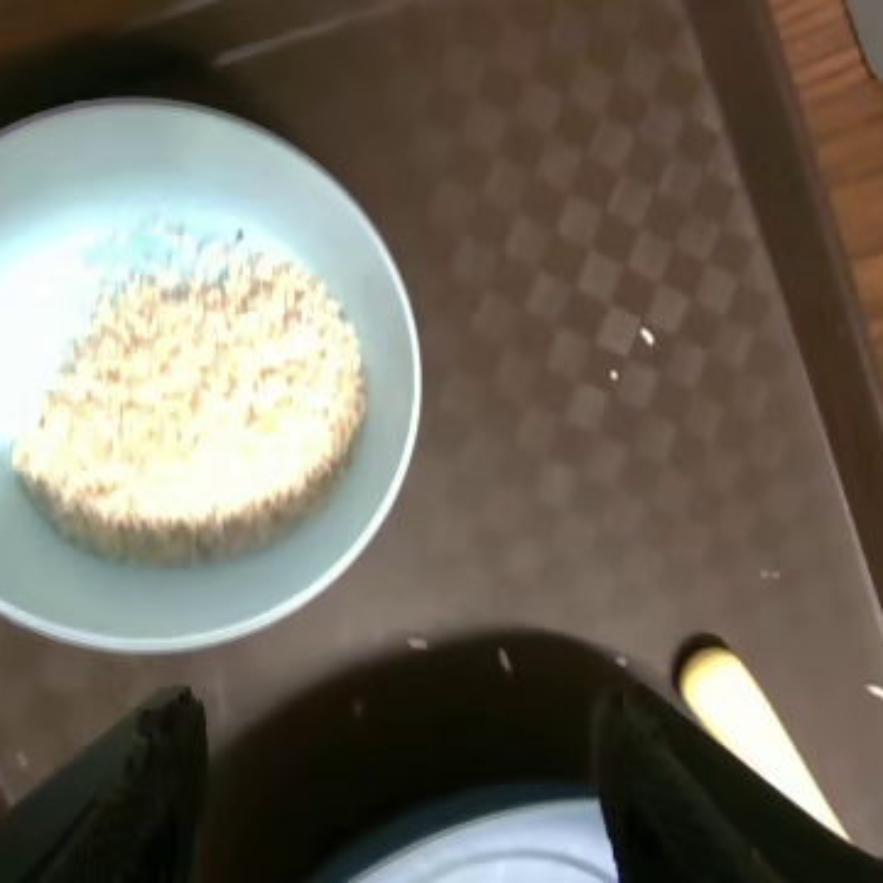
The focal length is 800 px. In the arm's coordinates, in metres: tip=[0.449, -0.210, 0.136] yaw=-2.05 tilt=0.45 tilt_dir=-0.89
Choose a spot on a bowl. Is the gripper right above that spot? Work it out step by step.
Bowl: pixel (101, 170)
Spot straight below the gripper: (313, 567)
Gap right in the picture ≈ -0.050 m
Gap up in the picture ≈ 0.094 m
Picture right, in the arm's axes = (cos(yaw), sin(yaw)) = (cos(-2.05), sin(-2.05)) = (-0.461, -0.887)
Picture up, in the arm's axes = (-sin(yaw), cos(yaw)) = (0.887, -0.461)
Move = gap right * picture right + gap up * picture up = -0.050 * (-0.461, -0.887) + 0.094 * (0.887, -0.461) = (0.106, 0.001) m
New position = tip + move = (0.449, -0.210) + (0.106, 0.001) = (0.555, -0.209) m
Length of the move = sqrt(0.106^2 + 0.001^2) = 0.106 m
Lined up (within 0.02 m)? 0.106 >= 0.02, so no
